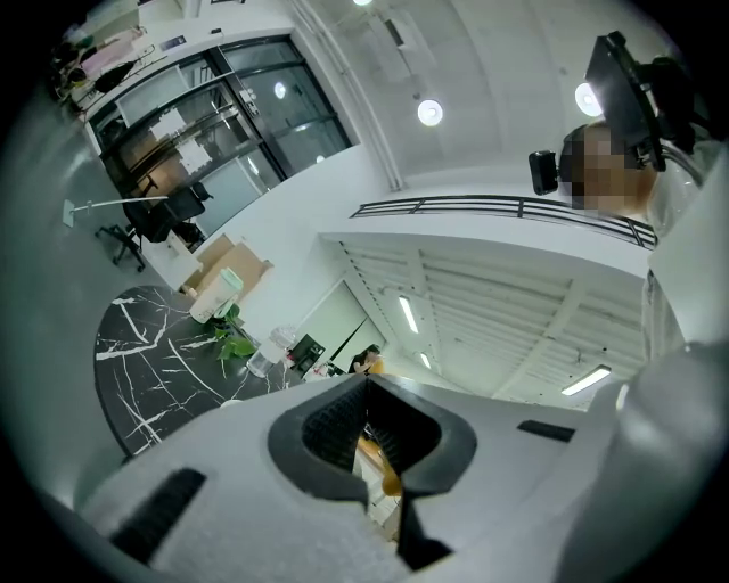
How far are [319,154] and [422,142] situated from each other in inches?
93.82

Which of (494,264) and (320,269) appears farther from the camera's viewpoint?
(320,269)

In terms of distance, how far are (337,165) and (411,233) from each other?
266.0cm

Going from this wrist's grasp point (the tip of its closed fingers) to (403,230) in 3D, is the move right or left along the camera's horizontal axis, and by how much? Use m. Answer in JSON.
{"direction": "right", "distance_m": 0.451}

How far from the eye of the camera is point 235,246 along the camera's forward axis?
2324 mm

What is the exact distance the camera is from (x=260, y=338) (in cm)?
302.3

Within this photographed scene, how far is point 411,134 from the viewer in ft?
10.333

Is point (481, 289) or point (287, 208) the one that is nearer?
point (481, 289)

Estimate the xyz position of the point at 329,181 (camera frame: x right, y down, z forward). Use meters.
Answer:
(-0.738, -2.273, 3.165)

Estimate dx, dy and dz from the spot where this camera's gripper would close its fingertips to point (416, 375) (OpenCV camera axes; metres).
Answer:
(1.720, 2.806, 5.281)

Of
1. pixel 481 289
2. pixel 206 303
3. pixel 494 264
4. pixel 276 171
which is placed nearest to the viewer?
pixel 206 303

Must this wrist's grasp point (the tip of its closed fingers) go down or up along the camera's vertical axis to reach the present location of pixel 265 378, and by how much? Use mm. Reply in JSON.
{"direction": "down", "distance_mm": 242}

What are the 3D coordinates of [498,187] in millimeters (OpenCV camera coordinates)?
(2350, -1848, 2321)

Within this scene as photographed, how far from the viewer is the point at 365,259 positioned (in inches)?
138.26

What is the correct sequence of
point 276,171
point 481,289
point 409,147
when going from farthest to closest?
point 409,147
point 276,171
point 481,289

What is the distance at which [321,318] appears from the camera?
4006 mm

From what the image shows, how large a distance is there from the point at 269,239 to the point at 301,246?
0.619 meters

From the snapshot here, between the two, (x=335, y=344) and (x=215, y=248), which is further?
(x=335, y=344)

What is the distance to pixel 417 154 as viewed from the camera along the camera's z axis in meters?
3.457

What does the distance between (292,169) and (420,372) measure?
21.841ft

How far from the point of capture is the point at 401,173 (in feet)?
12.521

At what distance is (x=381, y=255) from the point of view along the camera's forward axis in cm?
306.2

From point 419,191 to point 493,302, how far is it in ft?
9.162

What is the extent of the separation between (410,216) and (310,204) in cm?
202.7

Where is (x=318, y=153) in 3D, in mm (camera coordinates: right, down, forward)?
(-1010, -2972, 3039)

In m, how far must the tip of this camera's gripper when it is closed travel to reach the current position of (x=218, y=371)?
0.440

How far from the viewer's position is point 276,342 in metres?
0.498
